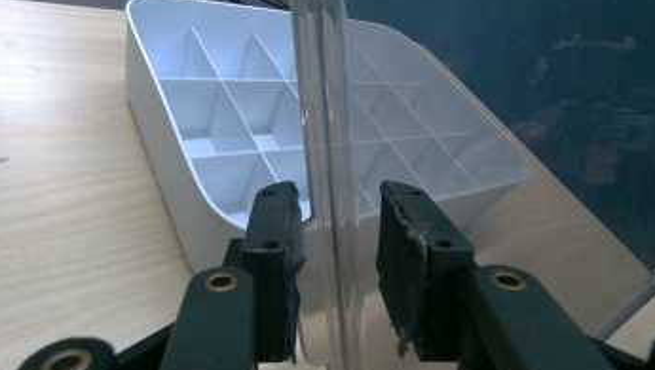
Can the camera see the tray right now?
yes
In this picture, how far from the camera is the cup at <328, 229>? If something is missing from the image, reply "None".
None
